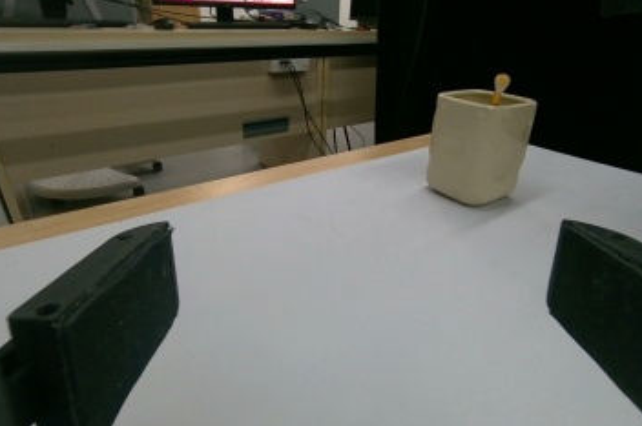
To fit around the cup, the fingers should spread ten centimetres.
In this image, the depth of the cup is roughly thirty-eight centimetres.
